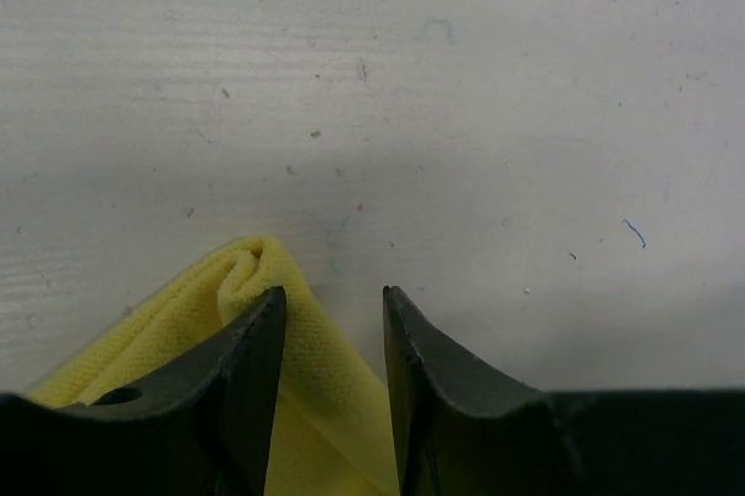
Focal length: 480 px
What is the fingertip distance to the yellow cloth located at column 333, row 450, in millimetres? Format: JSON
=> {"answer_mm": 70}
